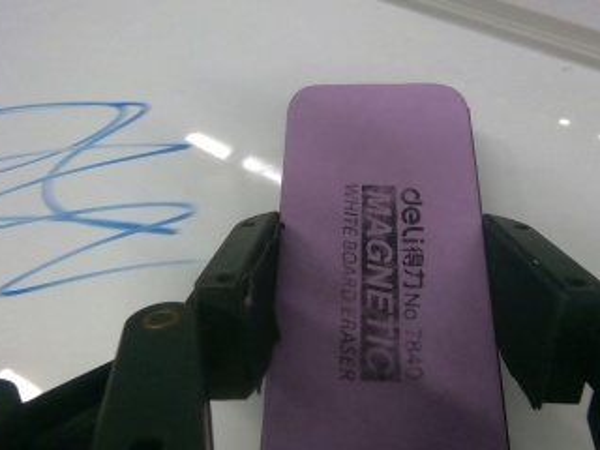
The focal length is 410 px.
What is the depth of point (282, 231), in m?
0.091
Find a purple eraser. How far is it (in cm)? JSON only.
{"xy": [385, 370], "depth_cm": 8.0}
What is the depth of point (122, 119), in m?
0.148
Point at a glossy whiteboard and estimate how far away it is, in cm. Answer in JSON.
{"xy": [117, 98], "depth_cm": 15.2}
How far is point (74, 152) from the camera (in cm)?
14.4
